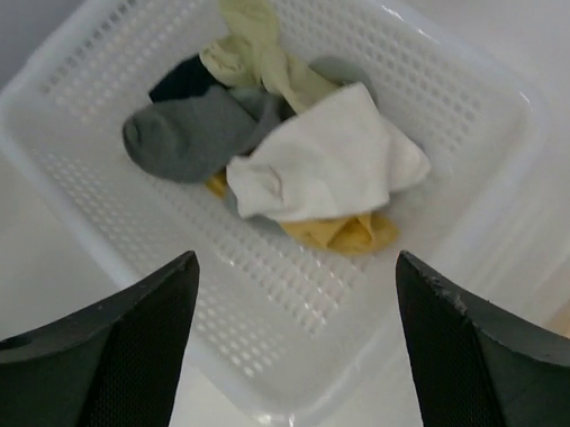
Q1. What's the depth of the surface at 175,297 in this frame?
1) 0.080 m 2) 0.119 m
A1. 2)

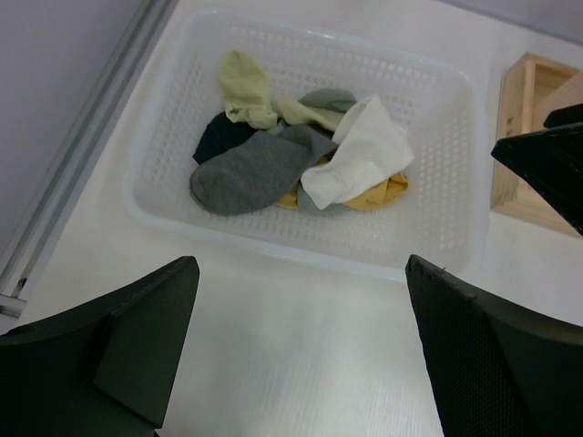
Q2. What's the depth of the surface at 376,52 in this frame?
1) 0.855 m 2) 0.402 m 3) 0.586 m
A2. 2)

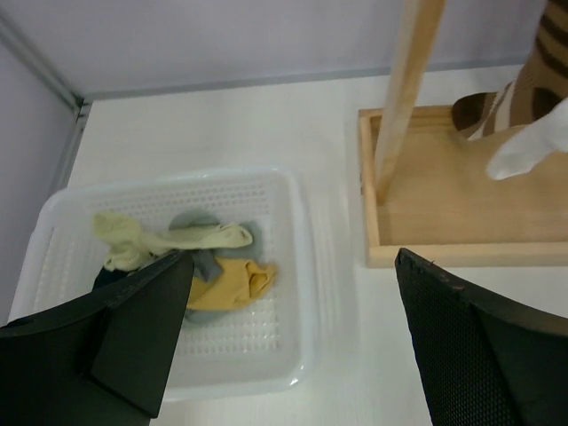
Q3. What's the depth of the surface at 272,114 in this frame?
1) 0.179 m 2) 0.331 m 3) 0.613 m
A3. 3)

